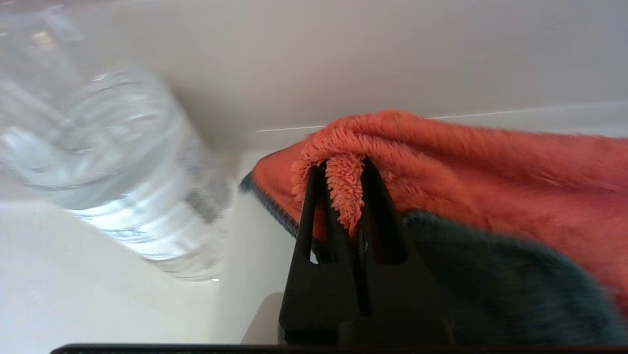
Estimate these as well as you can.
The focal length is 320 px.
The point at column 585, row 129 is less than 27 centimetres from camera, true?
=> yep
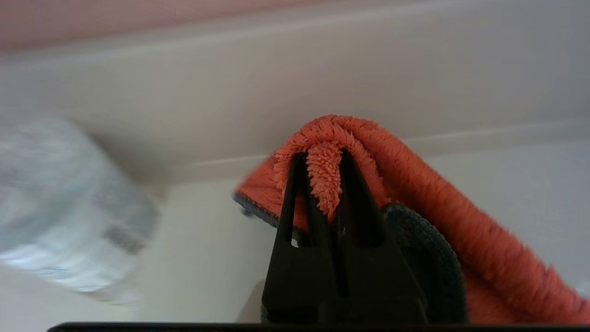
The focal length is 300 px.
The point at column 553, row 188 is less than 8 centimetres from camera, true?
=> nope
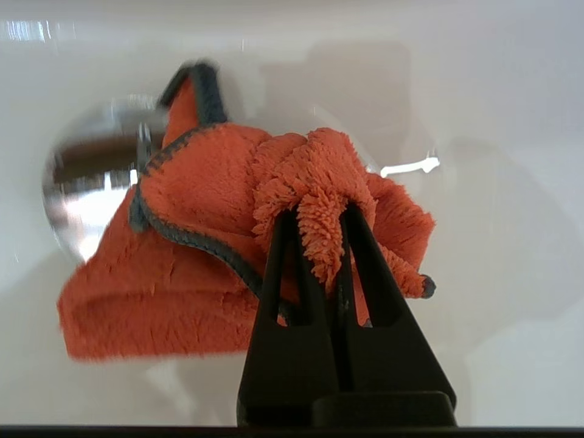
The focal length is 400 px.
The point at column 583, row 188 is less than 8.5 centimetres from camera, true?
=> nope
